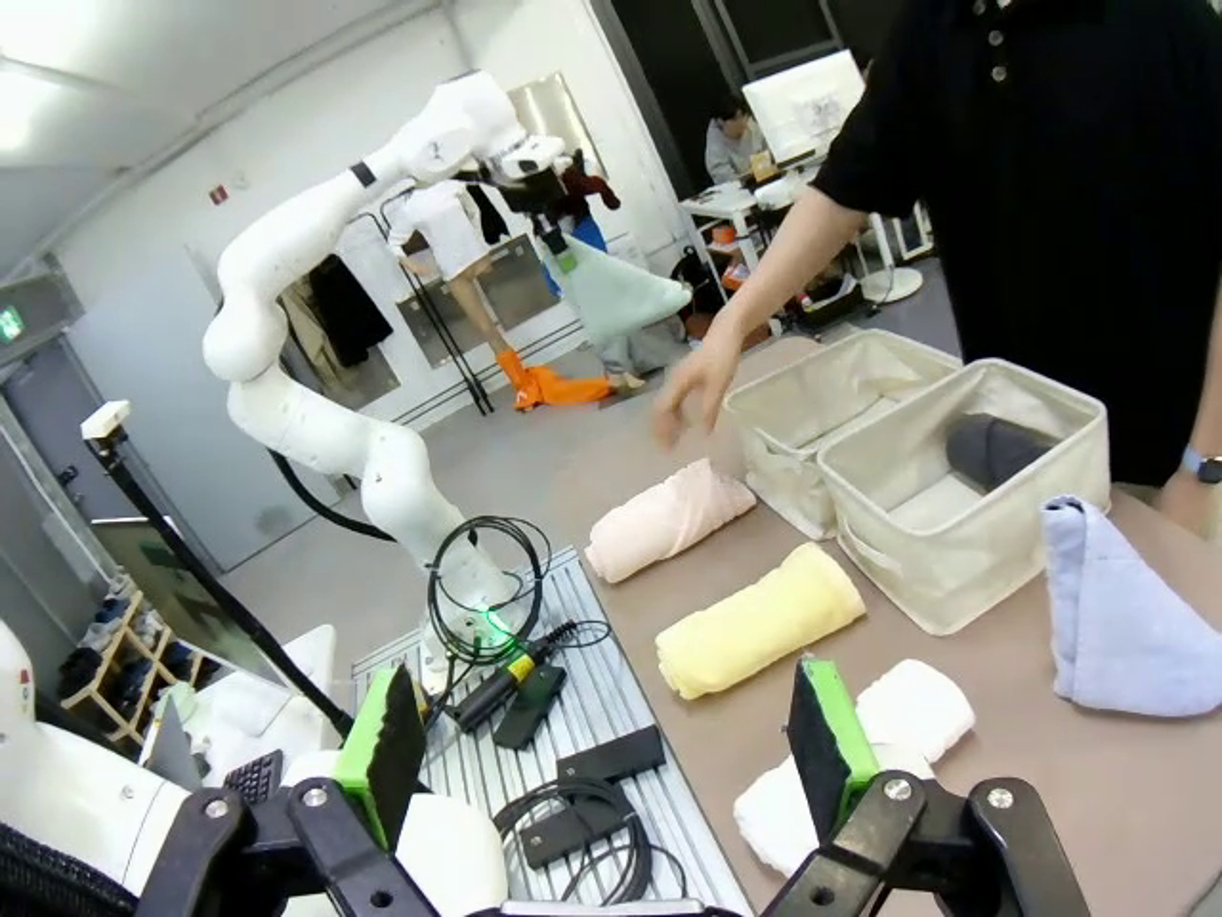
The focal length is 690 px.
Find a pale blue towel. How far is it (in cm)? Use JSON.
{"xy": [1135, 650], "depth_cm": 44.2}
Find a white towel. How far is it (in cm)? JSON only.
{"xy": [913, 711], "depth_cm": 51.7}
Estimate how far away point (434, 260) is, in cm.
382.5
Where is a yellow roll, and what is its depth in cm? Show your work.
Pixel: (808, 597)
Opposite edges: (668, 681), (842, 573)
Apparent size = √((842 - 668)² + (681 - 573)²) = 205 px
Physical size ≈ 21.4 cm
Depth = focal length · physical size / apparent size = 690 · 21.4 / 205 = 72.0 cm
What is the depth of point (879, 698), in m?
0.548
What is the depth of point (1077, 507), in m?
0.464
